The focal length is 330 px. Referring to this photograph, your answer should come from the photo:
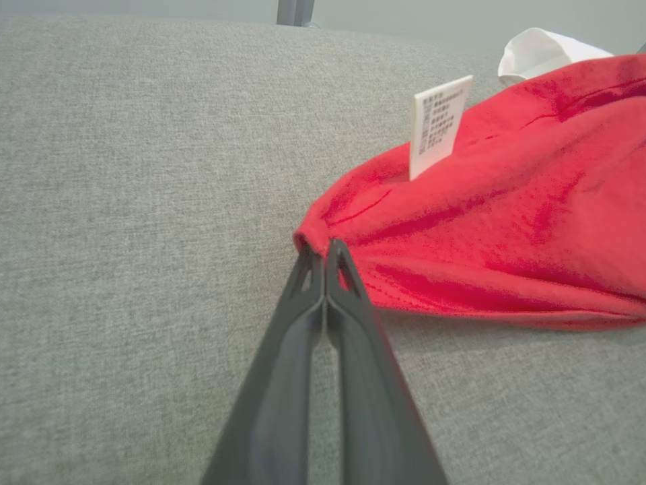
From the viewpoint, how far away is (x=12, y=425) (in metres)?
0.088

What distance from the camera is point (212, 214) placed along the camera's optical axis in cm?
13.8

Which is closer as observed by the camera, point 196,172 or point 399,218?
point 399,218

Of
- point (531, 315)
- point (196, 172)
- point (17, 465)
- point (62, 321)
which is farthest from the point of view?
point (196, 172)

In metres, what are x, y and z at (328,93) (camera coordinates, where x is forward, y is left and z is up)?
(0.210, -0.004, 0.096)

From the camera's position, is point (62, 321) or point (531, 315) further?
point (531, 315)

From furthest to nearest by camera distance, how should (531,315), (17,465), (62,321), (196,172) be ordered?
(196,172), (531,315), (62,321), (17,465)

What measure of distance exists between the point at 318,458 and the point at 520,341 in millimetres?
95

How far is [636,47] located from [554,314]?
3.967 feet

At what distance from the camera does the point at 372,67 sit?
0.249 m

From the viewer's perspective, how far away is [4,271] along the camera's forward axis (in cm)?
10.7

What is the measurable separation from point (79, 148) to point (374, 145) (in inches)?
5.79

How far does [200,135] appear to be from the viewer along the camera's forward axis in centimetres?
16.3

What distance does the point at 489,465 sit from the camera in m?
0.113

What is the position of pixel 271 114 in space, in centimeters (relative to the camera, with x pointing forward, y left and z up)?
(18.5, 2.9, 7.3)

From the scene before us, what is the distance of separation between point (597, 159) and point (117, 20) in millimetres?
305

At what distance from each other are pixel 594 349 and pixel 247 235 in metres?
0.160

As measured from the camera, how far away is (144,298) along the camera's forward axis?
11.4 centimetres

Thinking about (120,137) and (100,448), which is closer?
(100,448)

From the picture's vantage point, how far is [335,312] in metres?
0.078

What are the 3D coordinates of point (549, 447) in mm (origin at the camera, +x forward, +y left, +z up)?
(120, -83, -75)

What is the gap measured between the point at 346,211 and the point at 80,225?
0.337 ft

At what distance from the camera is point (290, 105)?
19.4cm
